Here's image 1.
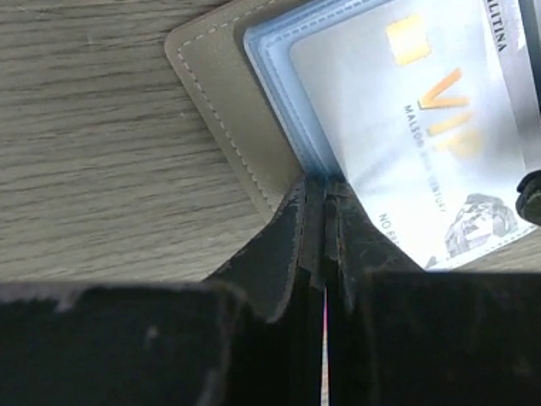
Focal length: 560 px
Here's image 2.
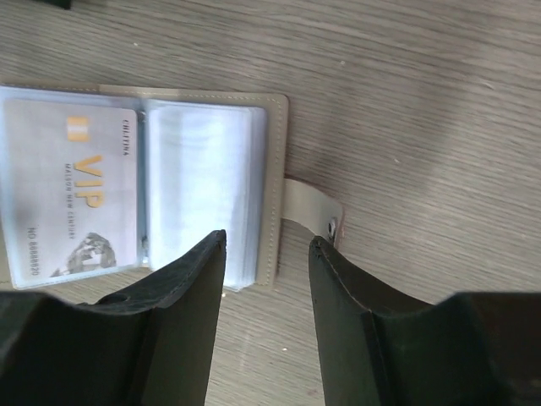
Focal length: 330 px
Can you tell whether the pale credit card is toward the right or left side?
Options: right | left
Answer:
left
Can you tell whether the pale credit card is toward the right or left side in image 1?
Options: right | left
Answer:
right
